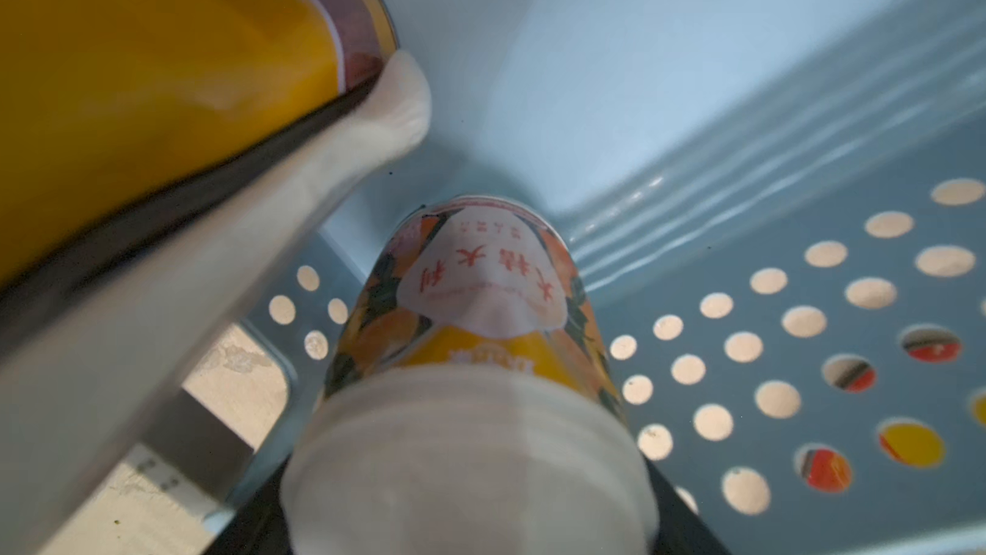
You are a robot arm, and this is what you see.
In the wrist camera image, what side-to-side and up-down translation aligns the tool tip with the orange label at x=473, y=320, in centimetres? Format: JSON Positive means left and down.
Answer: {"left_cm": 0.0, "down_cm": -4.4}
